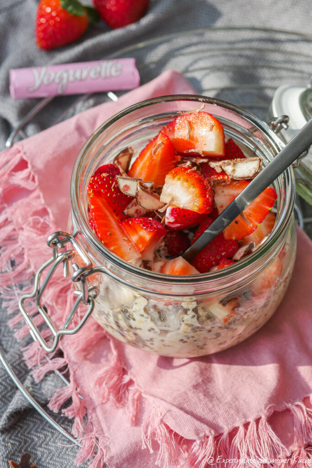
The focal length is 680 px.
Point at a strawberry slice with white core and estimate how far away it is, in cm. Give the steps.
Pixel: (112, 231)
Endpoints: (90, 197), (134, 263)
Size in the image = √((134 − 90)² + (263 − 197)²) = 79 px
Real size ≈ 3.3 cm
Depth = focal length × real size / size in the image = 680 × 3.3 / 79 = 28.4 cm
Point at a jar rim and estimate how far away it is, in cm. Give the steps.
Pixel: (192, 278)
Endpoints: (71, 194), (293, 203)
Size in the image = √((293 − 71)² + (203 − 194)²) = 222 px
Real size ≈ 9.2 cm
Depth = focal length × real size / size in the image = 680 × 9.2 / 222 = 28.2 cm
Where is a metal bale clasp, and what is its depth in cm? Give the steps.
Pixel: (76, 278)
Endpoints: (47, 352), (73, 233)
Size in the image = √((73 − 47)² + (352 − 233)²) = 122 px
Real size ≈ 5.1 cm
Depth = focal length × real size / size in the image = 680 × 5.1 / 122 = 28.4 cm
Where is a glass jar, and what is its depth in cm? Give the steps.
Pixel: (194, 295)
Endpoints: (164, 97), (199, 355)
Size in the image = √((199 − 164)² + (355 − 97)²) = 260 px
Real size ≈ 11.3 cm
Depth = focal length × real size / size in the image = 680 × 11.3 / 260 = 29.6 cm
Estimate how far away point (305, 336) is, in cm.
33.1
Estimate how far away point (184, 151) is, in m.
0.316
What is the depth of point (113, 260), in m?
0.270
